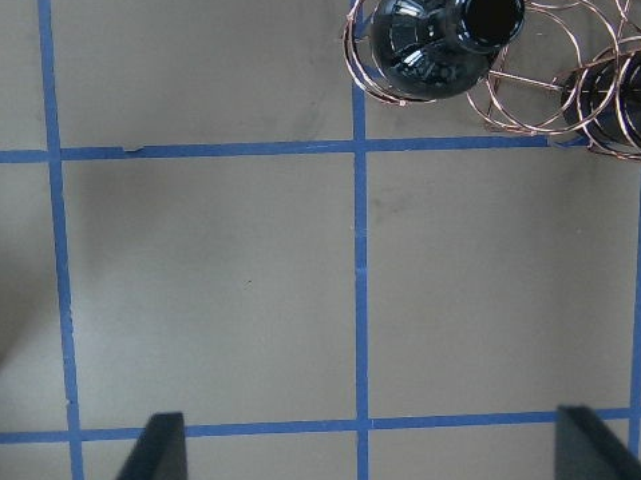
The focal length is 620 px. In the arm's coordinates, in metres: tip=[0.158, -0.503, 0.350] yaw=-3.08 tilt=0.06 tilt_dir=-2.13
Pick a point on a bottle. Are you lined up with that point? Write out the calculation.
Bottle: pixel (419, 60)
Spot straight below the gripper: (322, 237)
Offset right in the image ~ 0.047 m
Offset up in the image ~ 0.116 m
Image right, in the arm's axes = (cos(yaw), sin(yaw)) = (cos(-3.08), sin(-3.08)) = (-0.998, -0.062)
Image up, in the arm's axes = (-sin(yaw), cos(yaw)) = (0.062, -0.998)
Move = offset right * image right + offset up * image up = 0.047 * (-0.998, -0.062) + 0.116 * (0.062, -0.998) = (-0.040, -0.119) m
Target = tip + move = (0.158, -0.503) + (-0.040, -0.119) = (0.118, -0.622) m
Length of the move = sqrt((-0.040)**2 + (-0.119)**2) = 0.126 m
Lined up (within 0.02 m)? 0.126 >= 0.02, so no
